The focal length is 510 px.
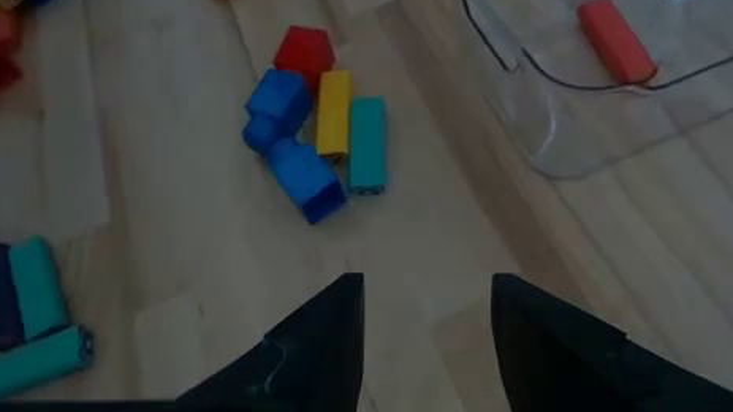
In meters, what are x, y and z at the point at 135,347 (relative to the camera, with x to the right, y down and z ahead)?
(-0.150, 0.092, 0.338)

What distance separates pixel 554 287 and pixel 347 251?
0.437 feet

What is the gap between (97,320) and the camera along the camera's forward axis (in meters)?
0.352

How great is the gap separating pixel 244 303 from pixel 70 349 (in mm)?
112

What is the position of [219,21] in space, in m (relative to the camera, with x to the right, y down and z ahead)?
(-0.132, -0.167, 0.466)

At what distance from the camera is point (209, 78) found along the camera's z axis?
1.433ft

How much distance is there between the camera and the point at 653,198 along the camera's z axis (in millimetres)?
322

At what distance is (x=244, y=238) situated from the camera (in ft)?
1.184

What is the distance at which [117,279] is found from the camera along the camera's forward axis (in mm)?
364

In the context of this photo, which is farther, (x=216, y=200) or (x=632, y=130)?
(x=216, y=200)

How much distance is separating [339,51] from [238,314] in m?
0.225

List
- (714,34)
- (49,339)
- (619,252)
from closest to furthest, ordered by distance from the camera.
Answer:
1. (619,252)
2. (49,339)
3. (714,34)

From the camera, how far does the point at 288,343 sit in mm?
73

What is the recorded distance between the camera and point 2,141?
446 millimetres

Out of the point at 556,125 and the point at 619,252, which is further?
the point at 556,125

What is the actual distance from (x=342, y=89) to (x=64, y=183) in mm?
234

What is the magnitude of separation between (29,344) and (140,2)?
328mm

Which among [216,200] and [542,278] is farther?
[216,200]

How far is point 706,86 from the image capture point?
0.351 meters

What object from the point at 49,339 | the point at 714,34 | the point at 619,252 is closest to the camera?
the point at 619,252

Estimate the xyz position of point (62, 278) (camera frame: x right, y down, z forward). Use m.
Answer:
(-0.217, 0.052, 0.372)

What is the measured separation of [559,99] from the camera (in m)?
0.368

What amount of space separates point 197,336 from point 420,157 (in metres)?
0.192
